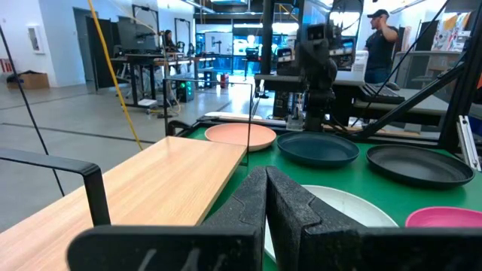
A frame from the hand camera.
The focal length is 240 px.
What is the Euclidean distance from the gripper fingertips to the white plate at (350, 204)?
0.341 m
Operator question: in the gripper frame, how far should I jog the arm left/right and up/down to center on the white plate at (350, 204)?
right 0.164 m, then down 0.181 m
